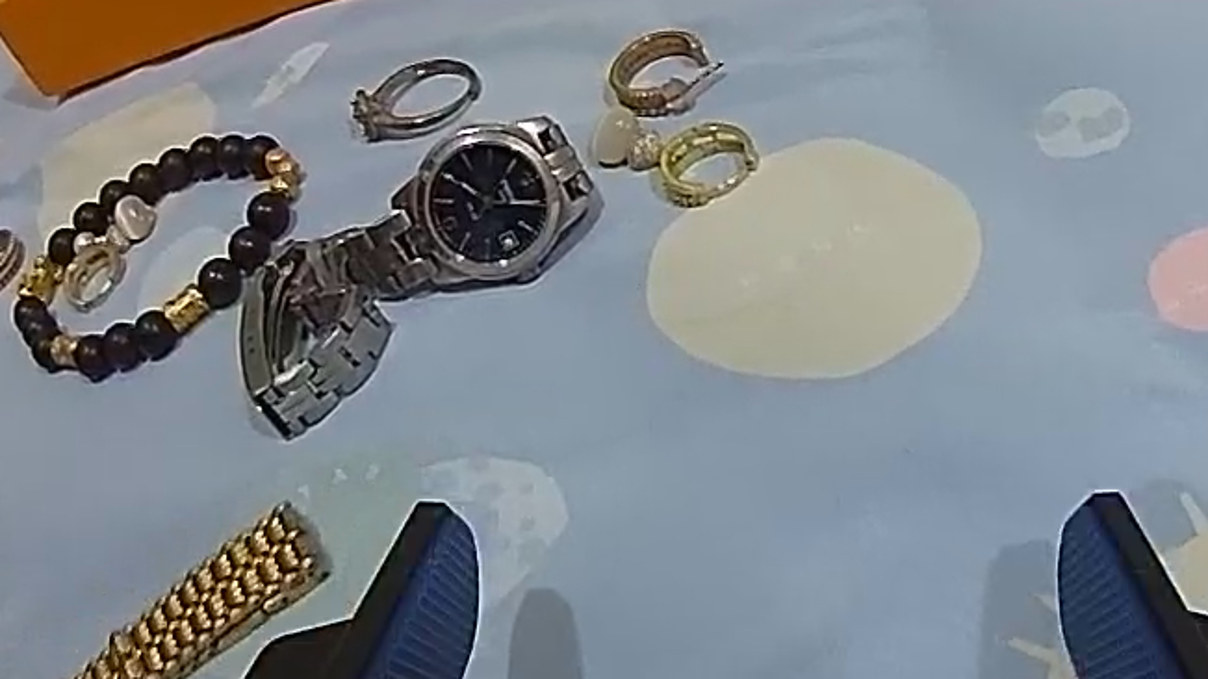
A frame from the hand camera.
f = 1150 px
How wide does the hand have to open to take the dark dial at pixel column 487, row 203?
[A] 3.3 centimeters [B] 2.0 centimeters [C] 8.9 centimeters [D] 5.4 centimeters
[B]
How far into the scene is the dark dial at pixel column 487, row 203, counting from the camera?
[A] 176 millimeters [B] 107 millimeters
[A]
